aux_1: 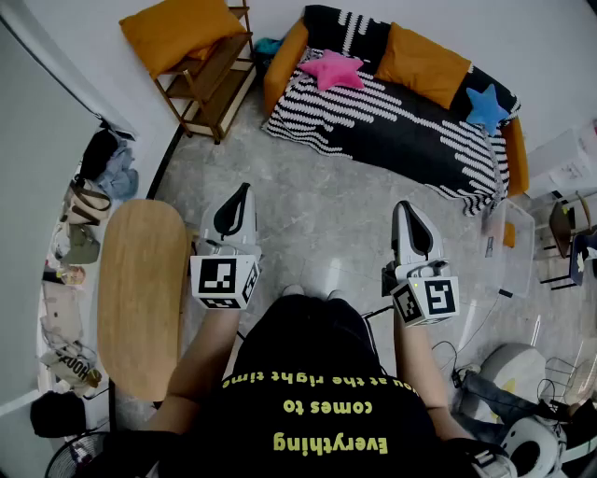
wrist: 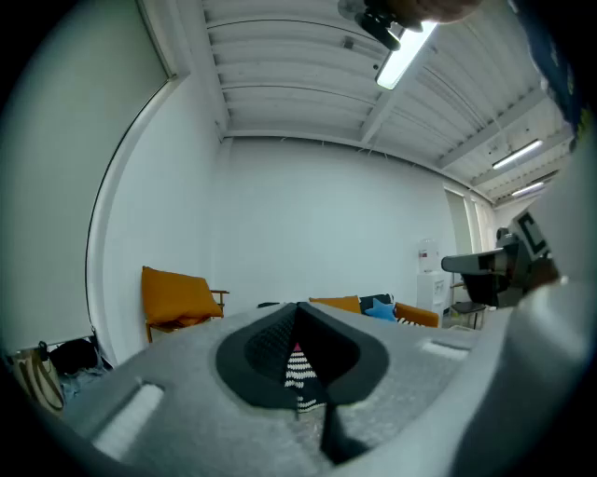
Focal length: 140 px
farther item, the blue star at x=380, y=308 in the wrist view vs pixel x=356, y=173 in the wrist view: pixel x=356, y=173 in the wrist view
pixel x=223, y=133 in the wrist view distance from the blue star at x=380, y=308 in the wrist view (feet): 9.7
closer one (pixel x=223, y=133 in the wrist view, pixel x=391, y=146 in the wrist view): pixel x=223, y=133 in the wrist view
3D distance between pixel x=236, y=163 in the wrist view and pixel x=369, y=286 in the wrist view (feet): 7.6
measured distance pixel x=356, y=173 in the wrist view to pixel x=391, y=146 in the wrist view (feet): 2.7
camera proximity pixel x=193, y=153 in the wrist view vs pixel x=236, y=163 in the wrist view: pixel x=193, y=153 in the wrist view
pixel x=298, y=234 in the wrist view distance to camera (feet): 5.2
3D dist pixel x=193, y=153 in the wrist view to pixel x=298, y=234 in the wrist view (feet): 4.5
